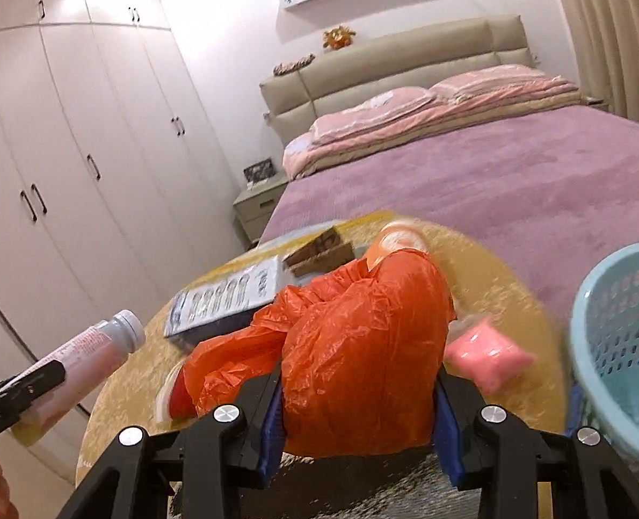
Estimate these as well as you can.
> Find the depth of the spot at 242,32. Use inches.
Close to 76.4 inches.
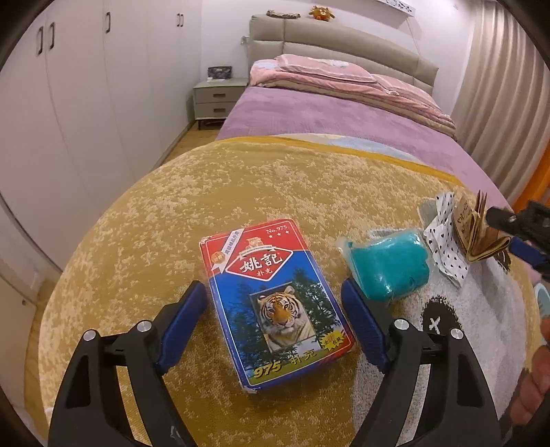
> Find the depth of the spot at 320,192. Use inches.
Close to 7.2 inches.
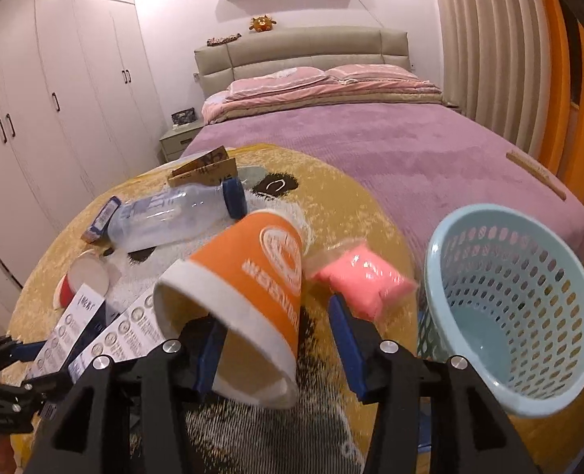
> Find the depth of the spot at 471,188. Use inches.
Close to 22.3 inches.
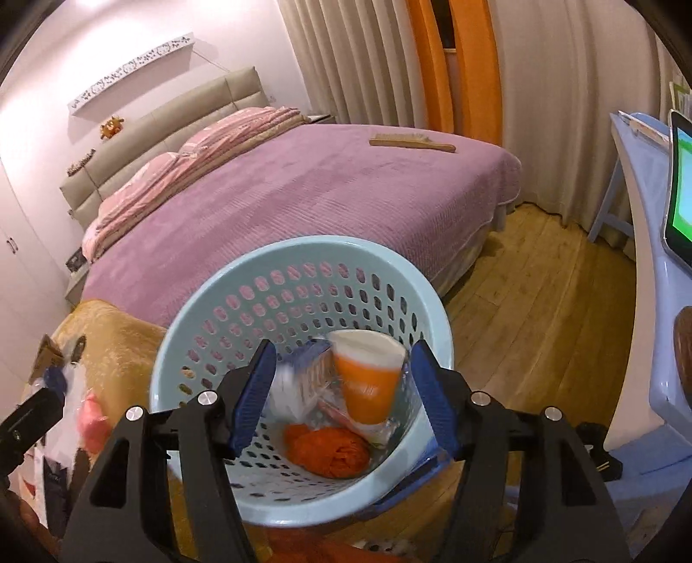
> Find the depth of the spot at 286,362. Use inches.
Close to 14.0 inches.
